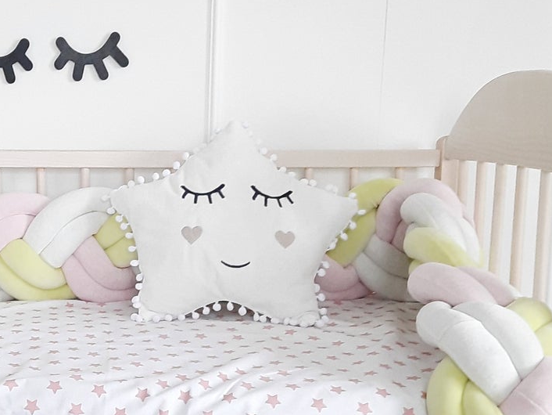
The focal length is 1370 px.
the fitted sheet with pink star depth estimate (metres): 1.8
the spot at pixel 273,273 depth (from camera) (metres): 2.2
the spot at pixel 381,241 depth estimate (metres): 2.2
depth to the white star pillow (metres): 2.2
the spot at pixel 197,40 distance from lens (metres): 2.4
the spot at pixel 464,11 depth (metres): 2.4
